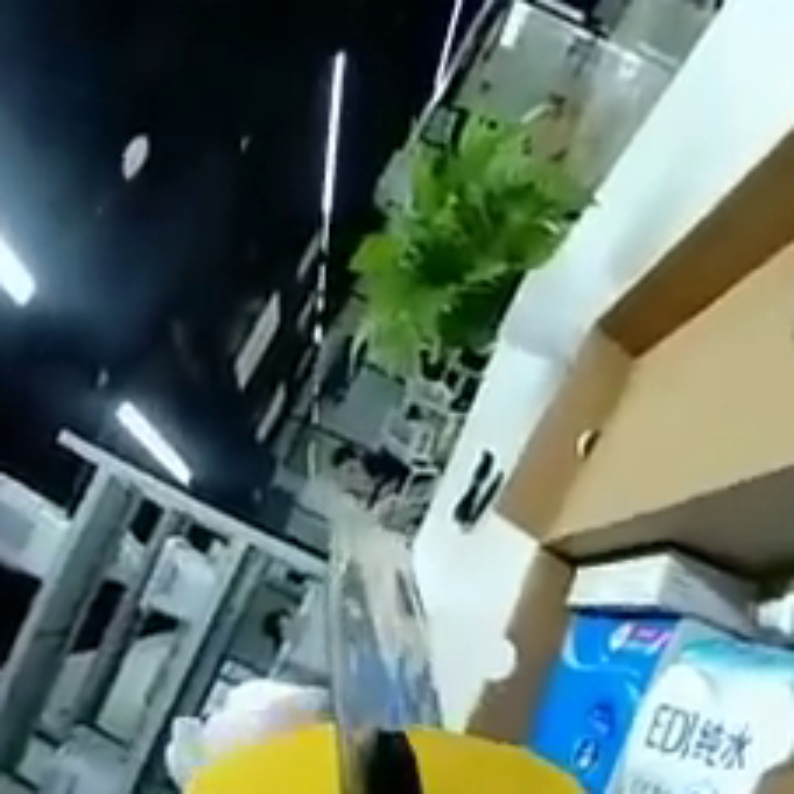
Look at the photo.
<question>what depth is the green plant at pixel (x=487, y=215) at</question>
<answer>86.1 centimetres</answer>
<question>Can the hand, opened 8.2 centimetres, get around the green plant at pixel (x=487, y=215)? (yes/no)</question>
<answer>No</answer>
